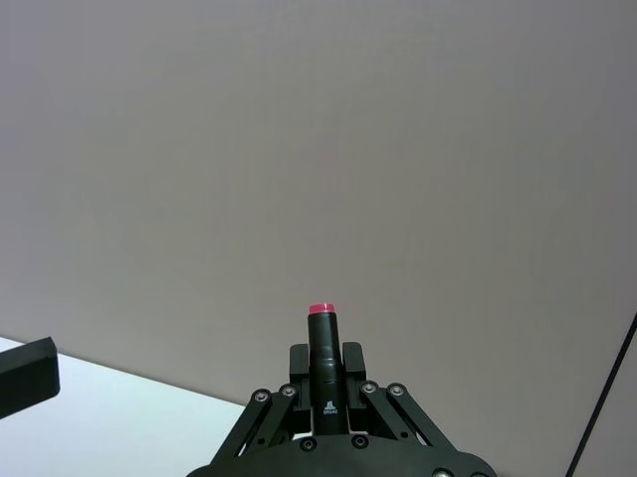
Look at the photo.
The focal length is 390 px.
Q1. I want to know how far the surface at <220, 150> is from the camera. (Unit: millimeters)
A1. 297 mm

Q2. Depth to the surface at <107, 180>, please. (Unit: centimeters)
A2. 32.4 cm

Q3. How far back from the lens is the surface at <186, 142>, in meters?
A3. 0.302 m

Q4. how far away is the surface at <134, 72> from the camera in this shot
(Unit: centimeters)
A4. 29.6 cm

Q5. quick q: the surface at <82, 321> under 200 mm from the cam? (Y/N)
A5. N

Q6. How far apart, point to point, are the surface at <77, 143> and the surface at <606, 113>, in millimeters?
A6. 384 mm

